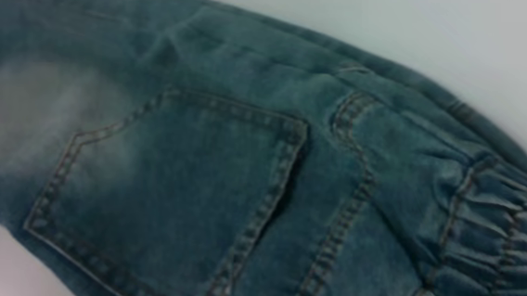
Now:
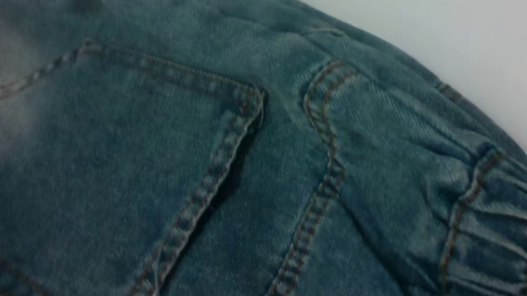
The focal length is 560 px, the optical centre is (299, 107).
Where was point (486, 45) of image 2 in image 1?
[496, 63]
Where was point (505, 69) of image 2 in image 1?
[513, 83]
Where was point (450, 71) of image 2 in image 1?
[466, 88]
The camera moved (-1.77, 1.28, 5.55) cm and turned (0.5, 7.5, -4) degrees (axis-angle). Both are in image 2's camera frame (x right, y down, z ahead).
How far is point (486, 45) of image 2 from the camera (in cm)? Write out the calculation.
Match in image 1: (496, 63)
Lens distortion: small
With the camera's turn undone = (496, 63) rotated by (-0.5, -7.5, 4) degrees = (419, 80)
Shift in x = 419 − 486 = -67 px
Pixels from centre = 419 − 299 = 120 px
Depth = (focal length × move right − pixels from centre × move ahead) ÷ shift = (560 × (-1.77) − 120 × 5.55) ÷ (-67) = (-991.2 − 666) ÷ (-67) = -1657.2 ÷ (-67) = 24.7 cm
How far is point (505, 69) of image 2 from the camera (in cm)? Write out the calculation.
Match in image 1: (513, 83)
Lens distortion: small
With the camera's turn undone = (513, 83) rotated by (-0.5, -7.5, 4) degrees = (433, 101)
Shift in x = 433 − 505 = -72 px
Pixels from centre = 433 − 299 = 134 px
Depth = (focal length × move right − pixels from centre × move ahead) ÷ shift = (560 × (-1.77) − 134 × 5.55) ÷ (-72) = (-991.2 − 743.7) ÷ (-72) = -1734.9 ÷ (-72) = 24.1 cm
